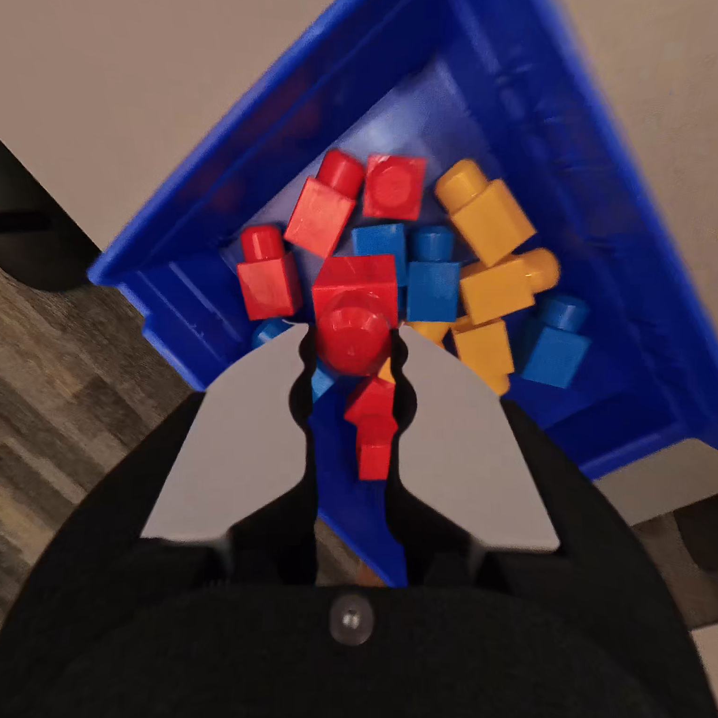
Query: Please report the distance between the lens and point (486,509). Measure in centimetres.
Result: 6.8
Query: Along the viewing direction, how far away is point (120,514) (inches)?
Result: 2.5
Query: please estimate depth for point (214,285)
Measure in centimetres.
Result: 24.8
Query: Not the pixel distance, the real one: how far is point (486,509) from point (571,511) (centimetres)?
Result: 1.5
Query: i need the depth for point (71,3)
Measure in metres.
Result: 0.221
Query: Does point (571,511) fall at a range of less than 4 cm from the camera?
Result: nope
